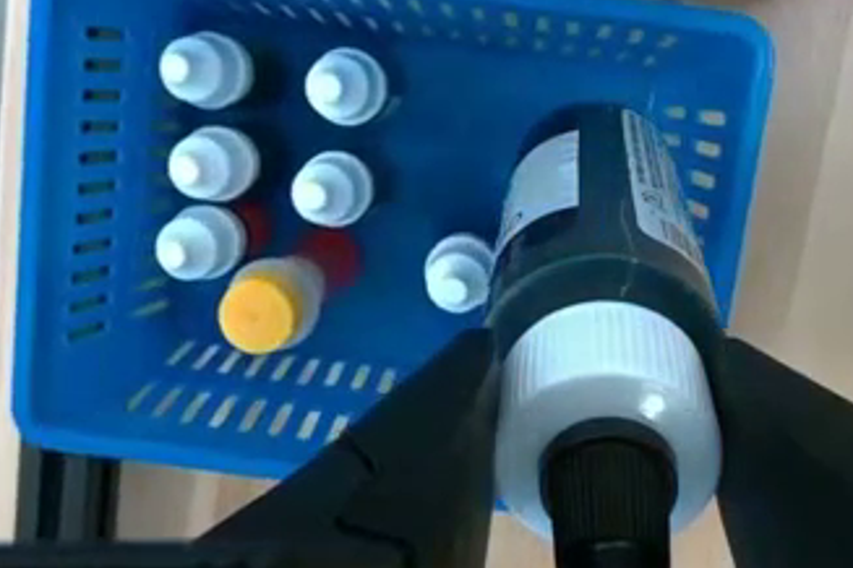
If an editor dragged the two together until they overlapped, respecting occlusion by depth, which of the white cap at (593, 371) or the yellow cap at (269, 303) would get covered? the yellow cap
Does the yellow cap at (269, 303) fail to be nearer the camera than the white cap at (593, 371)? yes
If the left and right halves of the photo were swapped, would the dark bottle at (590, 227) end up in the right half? no
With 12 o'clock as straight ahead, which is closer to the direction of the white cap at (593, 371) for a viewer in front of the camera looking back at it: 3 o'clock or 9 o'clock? 9 o'clock
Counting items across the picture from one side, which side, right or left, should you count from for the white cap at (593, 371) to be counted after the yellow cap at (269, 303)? left
